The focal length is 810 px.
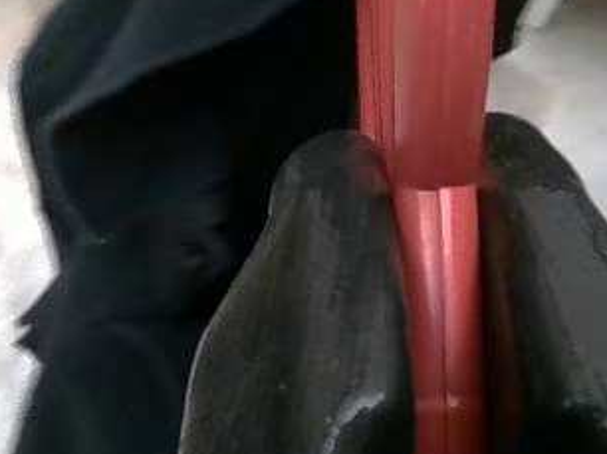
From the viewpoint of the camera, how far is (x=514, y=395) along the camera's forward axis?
6.1cm

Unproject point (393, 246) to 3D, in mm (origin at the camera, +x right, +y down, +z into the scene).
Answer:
(8, 2, 69)

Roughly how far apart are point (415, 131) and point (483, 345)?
1.9 cm

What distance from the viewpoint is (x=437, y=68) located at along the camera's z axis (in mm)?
68

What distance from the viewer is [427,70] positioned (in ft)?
0.225

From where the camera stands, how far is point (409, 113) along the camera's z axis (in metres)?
0.071

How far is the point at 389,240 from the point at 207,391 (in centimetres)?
2.0

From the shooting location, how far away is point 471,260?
6.9 centimetres

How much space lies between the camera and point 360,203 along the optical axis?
0.072m

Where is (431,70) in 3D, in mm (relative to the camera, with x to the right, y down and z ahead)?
(11, -14, 68)

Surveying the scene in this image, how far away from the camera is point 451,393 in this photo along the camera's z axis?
6.7 centimetres

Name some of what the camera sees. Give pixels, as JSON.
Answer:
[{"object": "red hanger", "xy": [427, 22]}]

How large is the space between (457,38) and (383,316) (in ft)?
0.080

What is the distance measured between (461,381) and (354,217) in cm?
1.6

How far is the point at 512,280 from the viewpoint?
0.213ft
